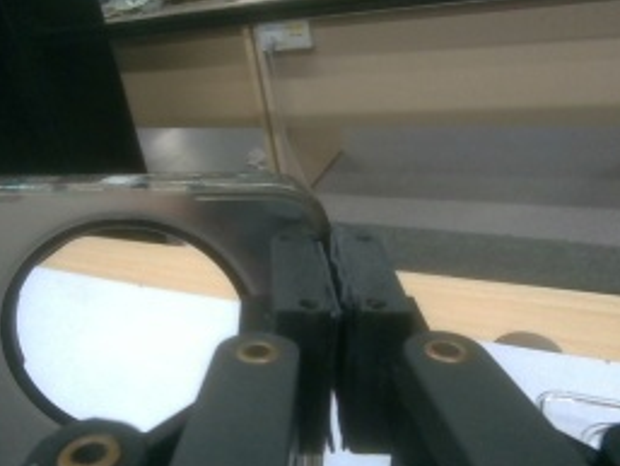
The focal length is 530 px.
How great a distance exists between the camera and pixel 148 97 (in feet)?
6.403

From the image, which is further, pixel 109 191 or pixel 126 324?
pixel 126 324

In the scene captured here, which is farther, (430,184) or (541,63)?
(430,184)

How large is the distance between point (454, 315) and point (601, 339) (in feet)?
0.338

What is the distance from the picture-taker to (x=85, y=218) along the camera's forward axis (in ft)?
0.414

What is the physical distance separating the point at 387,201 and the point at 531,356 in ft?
5.178

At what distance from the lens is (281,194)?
0.405ft

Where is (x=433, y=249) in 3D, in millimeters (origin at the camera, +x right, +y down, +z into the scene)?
(374, 52, 1643)

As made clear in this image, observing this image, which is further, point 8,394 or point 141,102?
point 141,102

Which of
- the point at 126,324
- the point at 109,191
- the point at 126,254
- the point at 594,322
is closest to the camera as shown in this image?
the point at 109,191

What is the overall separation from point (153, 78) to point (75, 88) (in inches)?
21.77

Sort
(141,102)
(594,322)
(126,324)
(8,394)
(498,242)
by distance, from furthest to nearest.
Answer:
(141,102) → (498,242) → (126,324) → (594,322) → (8,394)

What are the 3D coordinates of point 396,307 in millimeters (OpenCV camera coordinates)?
(13, 11, 80)

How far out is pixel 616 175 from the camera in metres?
1.870

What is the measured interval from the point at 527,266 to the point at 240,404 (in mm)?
1582

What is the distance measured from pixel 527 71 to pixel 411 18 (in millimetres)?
347

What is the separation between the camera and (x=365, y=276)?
0.089 m

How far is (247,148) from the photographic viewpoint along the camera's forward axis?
2.574m

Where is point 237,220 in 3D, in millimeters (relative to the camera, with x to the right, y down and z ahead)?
(-18, -3, 128)

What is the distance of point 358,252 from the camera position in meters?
0.098

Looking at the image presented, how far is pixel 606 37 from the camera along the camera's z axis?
135.5 centimetres

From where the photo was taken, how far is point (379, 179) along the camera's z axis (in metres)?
2.085

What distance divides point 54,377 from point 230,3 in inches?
56.86
